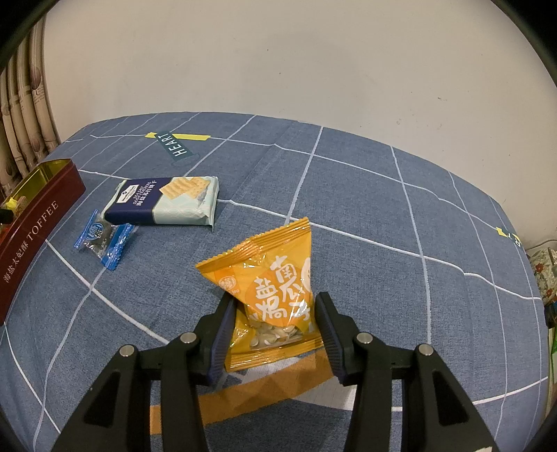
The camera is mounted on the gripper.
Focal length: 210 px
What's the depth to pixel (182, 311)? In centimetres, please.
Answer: 11.9 cm from the camera.
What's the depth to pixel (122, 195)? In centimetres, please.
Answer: 16.6 cm from the camera.
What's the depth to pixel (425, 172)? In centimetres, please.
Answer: 26.7 cm from the camera.
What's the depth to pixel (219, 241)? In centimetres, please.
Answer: 15.7 cm from the camera.
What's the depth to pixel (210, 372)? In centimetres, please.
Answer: 6.2 cm from the camera.
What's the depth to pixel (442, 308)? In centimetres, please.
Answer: 12.5 cm from the camera.
